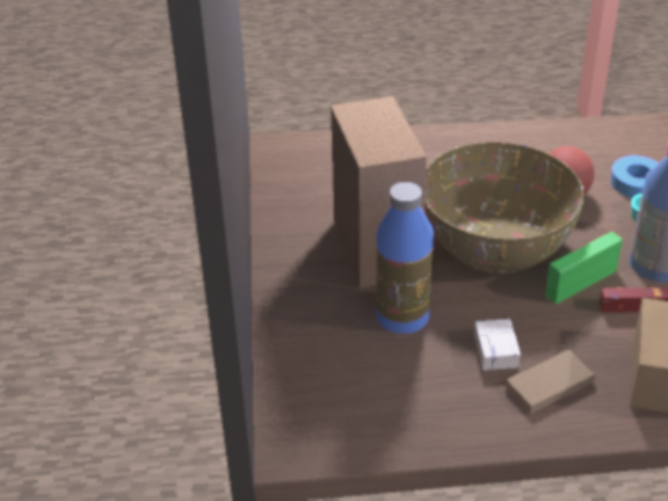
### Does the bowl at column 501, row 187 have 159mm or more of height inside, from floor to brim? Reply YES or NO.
NO.

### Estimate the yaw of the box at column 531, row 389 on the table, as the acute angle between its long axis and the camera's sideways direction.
Around 29 deg.

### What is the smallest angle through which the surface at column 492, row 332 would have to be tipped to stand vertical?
Around 90 deg.

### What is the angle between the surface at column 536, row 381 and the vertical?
Around 90 deg.

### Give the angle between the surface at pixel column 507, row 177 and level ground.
Around 65 deg.

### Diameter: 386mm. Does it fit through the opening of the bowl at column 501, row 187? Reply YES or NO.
NO.

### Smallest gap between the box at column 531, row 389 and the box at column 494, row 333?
Around 14mm.

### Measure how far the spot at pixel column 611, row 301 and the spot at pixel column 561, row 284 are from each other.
Around 56mm.

